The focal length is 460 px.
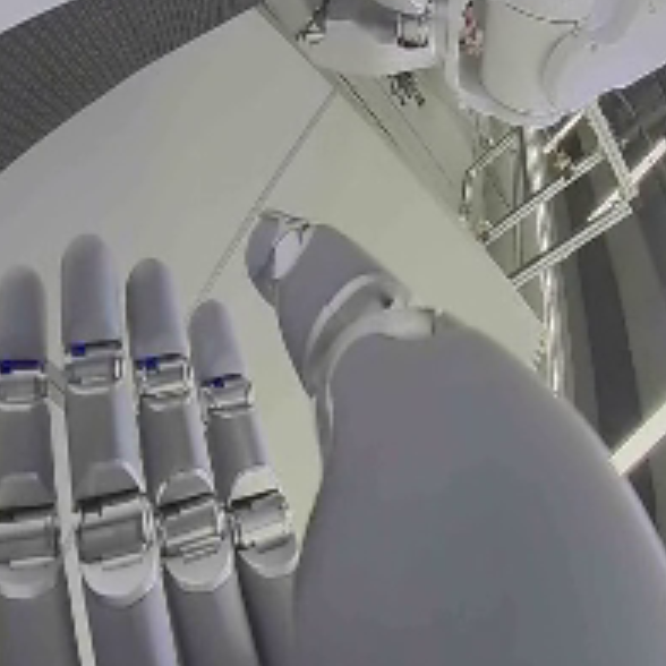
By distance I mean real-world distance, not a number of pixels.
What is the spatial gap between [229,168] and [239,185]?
2.11 inches

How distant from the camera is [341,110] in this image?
4.868 feet

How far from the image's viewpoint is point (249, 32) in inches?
49.65

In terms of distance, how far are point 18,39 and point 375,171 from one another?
131.6 cm

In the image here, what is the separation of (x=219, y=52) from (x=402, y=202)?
2.207ft

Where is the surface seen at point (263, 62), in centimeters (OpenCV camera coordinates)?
(-20.9, -65.5, 131.0)

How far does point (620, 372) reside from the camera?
2.458 m

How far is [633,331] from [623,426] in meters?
0.519

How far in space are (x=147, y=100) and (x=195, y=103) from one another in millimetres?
139

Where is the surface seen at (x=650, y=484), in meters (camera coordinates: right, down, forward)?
(1.723, 0.609, 2.065)

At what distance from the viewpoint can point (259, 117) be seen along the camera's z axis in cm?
134.1

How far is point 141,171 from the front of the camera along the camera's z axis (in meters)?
1.123

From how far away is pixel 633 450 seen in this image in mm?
1380

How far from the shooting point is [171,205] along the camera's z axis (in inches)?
47.19

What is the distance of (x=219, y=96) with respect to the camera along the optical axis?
4.089 feet

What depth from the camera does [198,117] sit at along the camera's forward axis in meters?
1.216

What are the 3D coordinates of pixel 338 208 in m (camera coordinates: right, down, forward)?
(0.015, -0.318, 1.463)
